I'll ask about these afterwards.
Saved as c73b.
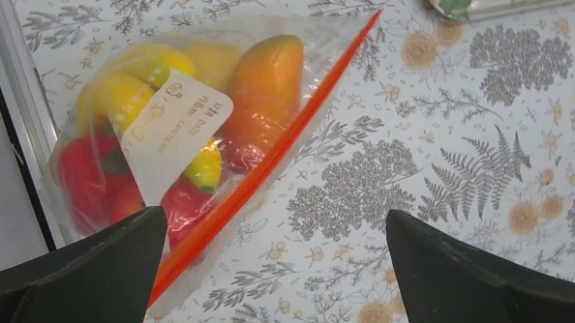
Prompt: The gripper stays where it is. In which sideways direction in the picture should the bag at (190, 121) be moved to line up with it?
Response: right

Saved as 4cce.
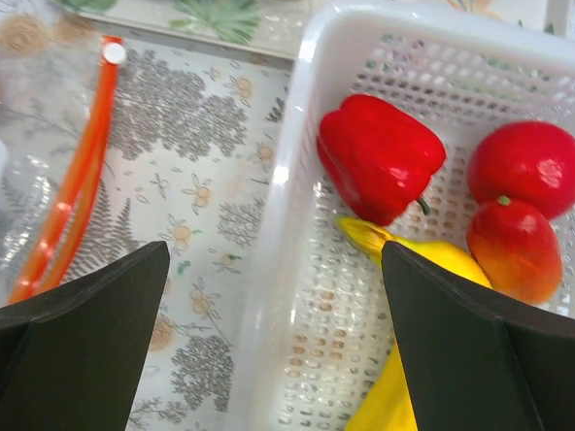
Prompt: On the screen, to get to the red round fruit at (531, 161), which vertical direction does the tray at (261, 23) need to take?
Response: down

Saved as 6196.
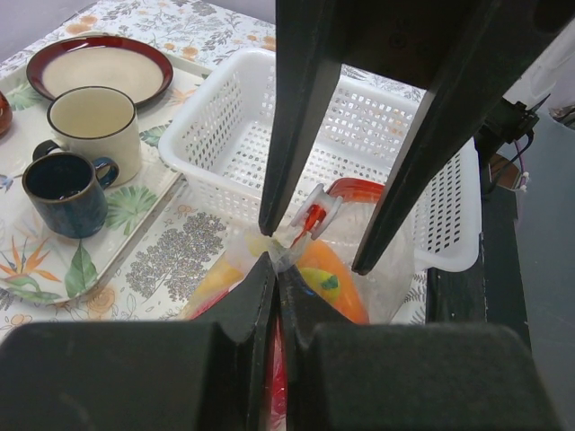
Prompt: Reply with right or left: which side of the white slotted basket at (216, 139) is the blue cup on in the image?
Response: left

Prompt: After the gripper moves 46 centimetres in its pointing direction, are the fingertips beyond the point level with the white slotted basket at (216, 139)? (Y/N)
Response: Y

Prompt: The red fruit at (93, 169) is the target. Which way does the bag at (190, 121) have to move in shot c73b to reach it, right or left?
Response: left

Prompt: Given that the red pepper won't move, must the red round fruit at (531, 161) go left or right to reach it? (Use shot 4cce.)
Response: left

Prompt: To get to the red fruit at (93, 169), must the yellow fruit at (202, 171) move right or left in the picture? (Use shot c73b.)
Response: left

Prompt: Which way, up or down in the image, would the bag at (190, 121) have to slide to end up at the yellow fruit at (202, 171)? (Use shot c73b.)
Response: down

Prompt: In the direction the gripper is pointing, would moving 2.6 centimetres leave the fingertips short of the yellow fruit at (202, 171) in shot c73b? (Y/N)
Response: Y

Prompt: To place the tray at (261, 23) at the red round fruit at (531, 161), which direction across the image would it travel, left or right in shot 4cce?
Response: right

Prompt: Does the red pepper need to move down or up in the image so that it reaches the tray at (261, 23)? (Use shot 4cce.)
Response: up

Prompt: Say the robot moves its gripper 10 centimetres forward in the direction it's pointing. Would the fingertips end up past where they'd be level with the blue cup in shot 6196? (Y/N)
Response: N

